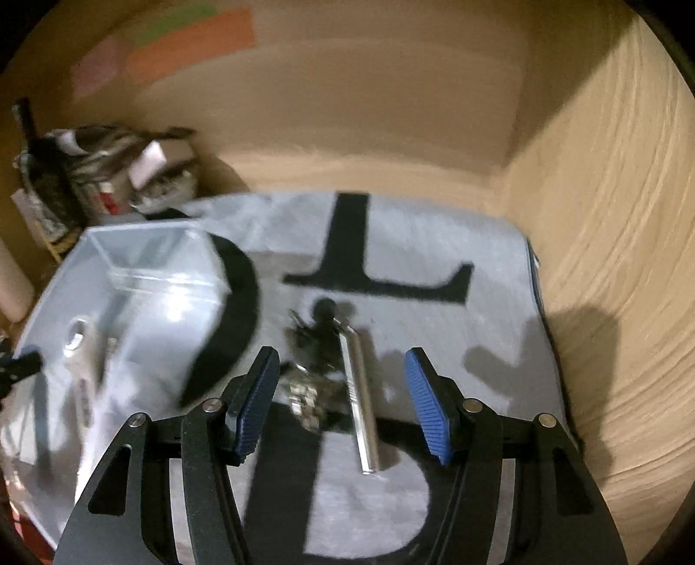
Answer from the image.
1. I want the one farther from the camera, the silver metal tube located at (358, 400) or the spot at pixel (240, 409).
silver metal tube located at (358, 400)
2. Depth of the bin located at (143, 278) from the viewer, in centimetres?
22.3
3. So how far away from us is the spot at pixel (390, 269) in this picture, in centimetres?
24.0
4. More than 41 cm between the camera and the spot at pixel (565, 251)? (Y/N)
N
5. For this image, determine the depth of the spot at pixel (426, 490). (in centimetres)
12.2
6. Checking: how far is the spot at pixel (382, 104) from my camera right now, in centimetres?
25.7
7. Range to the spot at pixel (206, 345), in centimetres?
19.0
